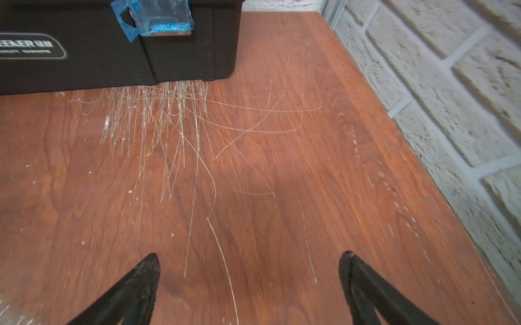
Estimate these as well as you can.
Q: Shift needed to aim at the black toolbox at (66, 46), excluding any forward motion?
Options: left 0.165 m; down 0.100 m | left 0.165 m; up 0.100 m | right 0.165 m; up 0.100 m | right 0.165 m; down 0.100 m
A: left 0.165 m; up 0.100 m
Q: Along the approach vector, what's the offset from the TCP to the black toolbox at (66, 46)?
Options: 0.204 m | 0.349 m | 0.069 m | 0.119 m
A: 0.119 m
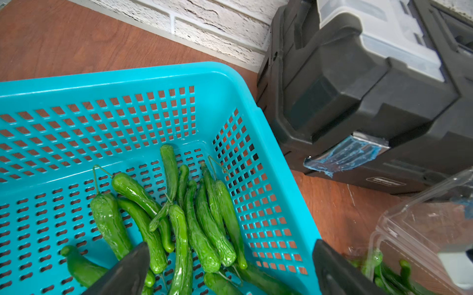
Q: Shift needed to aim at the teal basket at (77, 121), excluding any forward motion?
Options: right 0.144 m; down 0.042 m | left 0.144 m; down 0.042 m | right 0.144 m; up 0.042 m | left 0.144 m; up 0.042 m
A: left 0.144 m; up 0.042 m
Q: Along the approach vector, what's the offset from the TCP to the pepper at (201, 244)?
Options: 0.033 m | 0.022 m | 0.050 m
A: 0.050 m
